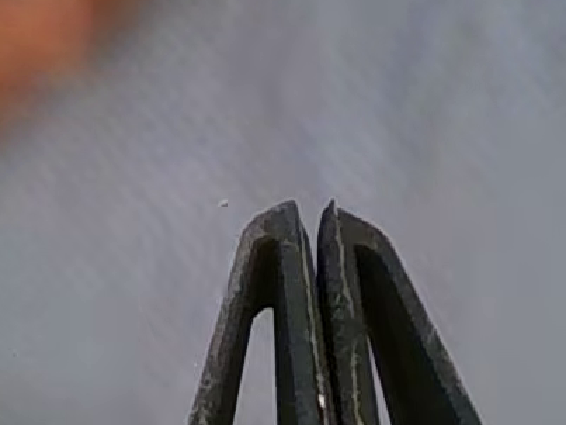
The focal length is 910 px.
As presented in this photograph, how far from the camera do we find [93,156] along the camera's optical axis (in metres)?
0.371

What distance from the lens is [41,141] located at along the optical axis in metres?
0.374

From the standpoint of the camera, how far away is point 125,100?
1.220 feet

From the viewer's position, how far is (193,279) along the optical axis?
0.360 metres

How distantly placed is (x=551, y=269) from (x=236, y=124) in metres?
0.133

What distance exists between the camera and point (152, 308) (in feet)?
1.184

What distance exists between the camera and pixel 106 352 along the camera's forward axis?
0.362 meters

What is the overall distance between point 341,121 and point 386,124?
18 mm

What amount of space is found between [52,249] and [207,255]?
6.5 centimetres

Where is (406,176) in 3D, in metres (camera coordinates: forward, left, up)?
(0.354, -0.047, 0.013)

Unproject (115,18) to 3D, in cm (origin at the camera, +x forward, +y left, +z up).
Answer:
(37.5, 6.9, 7.9)

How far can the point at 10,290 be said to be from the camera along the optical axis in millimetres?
371

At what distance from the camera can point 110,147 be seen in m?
0.371

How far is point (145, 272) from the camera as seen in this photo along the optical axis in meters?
0.363

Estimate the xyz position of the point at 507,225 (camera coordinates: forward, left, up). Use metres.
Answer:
(0.347, -0.084, -0.005)

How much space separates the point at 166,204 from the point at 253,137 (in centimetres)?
4.4
